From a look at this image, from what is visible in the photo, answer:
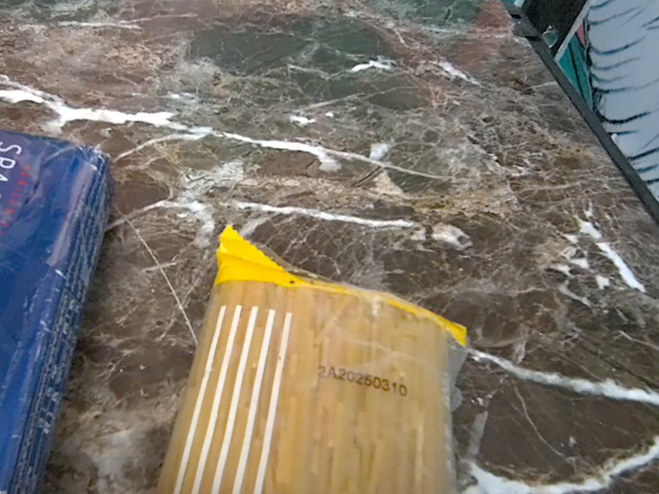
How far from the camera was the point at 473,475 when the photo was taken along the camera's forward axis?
18.2cm

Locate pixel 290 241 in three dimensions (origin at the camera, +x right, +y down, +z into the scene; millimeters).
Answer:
(-18, -2, 227)

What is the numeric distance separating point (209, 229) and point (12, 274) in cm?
9.0

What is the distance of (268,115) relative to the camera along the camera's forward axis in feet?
0.91

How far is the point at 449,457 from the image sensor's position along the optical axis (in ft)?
0.52

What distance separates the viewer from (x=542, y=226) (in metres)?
0.27

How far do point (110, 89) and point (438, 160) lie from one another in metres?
0.17

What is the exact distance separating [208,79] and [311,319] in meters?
0.17

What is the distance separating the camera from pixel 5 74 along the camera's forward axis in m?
0.25

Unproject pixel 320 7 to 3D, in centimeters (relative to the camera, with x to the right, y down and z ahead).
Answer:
(-1.0, -14.5, 35.9)

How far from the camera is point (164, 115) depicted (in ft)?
0.85

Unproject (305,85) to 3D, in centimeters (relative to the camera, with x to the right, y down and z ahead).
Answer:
(-1.6, -8.3, 30.2)

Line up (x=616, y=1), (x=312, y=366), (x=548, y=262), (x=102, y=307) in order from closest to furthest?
(x=312, y=366) < (x=102, y=307) < (x=548, y=262) < (x=616, y=1)

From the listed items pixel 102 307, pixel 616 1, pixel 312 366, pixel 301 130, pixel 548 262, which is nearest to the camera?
pixel 312 366

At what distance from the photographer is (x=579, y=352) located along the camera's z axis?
0.23 meters

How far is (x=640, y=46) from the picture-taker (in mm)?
410

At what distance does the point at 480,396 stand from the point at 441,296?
0.135 feet

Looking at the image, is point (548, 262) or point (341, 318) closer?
point (341, 318)

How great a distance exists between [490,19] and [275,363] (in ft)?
1.03

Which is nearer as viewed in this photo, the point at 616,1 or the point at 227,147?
the point at 227,147

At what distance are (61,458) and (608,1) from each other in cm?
45.8

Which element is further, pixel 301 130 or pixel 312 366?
pixel 301 130

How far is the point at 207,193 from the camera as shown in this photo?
0.766ft
